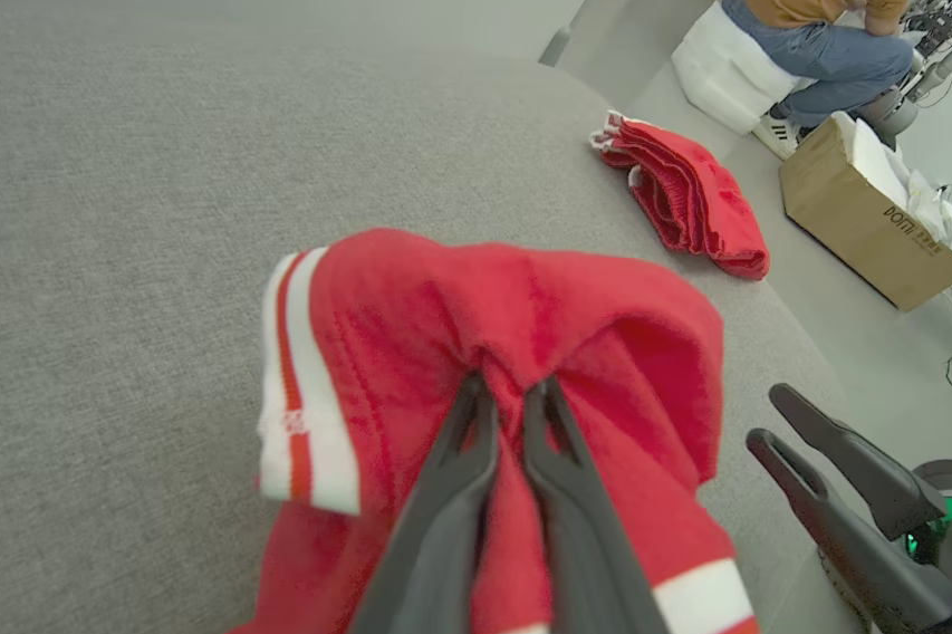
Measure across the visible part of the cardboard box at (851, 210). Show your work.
Actual size ≈ 67.5 cm
Edges: (796, 152), (932, 296)
Size in pixels = √((932 - 796)² + (296 - 152)²) = 198 px
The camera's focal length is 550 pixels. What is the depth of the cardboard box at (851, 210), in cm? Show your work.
Distance = focal length × actual size / size in pixels = 550 × 67.5 / 198 = 187.5 cm
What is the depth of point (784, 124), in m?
2.07
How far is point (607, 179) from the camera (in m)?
0.46
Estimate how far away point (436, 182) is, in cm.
32.5
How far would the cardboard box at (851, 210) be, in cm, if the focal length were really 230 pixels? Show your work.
Distance = focal length × actual size / size in pixels = 230 × 67.5 / 198 = 78.4 cm
